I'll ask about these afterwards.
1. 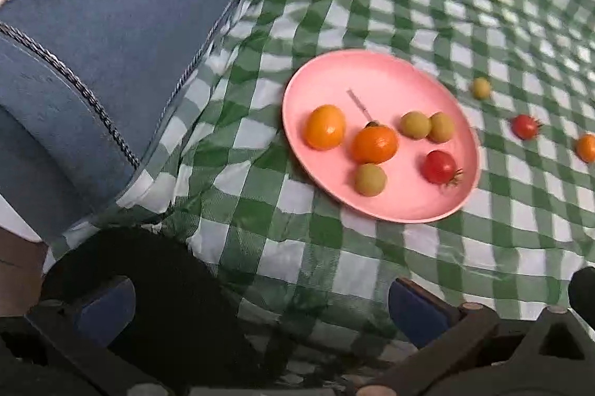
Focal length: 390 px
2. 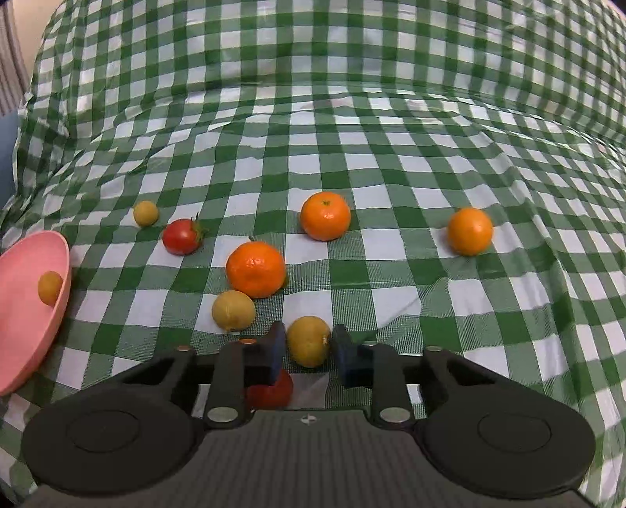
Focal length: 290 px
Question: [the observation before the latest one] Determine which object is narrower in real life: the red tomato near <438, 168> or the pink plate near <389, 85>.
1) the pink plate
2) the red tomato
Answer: 2) the red tomato

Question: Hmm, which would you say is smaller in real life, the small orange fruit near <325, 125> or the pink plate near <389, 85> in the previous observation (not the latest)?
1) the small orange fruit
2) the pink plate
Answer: 1) the small orange fruit

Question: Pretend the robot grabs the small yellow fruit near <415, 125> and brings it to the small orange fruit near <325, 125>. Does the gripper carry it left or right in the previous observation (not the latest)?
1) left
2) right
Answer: 1) left

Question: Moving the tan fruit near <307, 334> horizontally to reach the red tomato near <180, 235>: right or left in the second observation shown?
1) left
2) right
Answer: 1) left

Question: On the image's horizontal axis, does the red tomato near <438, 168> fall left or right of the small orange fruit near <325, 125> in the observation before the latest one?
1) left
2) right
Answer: 2) right

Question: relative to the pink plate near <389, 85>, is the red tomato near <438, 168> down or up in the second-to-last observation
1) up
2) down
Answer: 2) down

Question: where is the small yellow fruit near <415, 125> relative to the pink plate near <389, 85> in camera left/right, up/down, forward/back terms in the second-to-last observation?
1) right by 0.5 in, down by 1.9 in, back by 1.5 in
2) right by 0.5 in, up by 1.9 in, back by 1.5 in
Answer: 1) right by 0.5 in, down by 1.9 in, back by 1.5 in

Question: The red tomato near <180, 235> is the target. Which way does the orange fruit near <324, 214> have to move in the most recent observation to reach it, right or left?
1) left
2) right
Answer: 1) left

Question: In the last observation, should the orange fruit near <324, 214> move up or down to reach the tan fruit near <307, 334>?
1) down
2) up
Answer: 1) down

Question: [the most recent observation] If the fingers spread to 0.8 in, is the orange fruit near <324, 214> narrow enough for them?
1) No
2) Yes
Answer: 1) No

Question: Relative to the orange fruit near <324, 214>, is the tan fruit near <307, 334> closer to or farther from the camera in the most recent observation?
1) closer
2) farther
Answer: 1) closer

